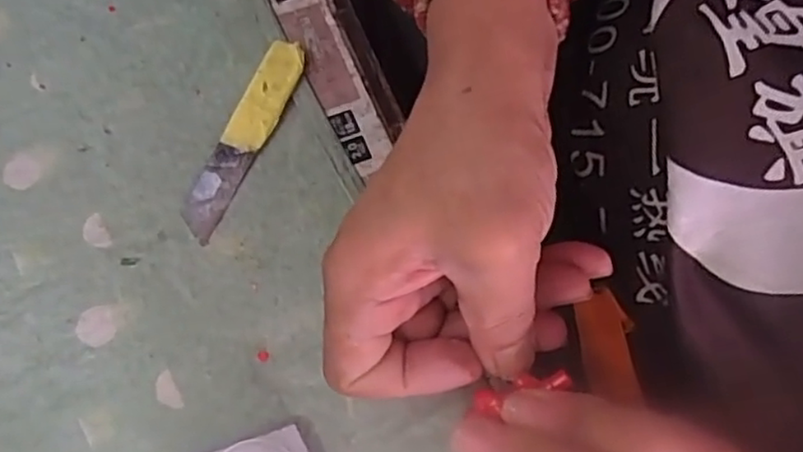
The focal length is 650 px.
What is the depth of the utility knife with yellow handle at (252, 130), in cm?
30.1
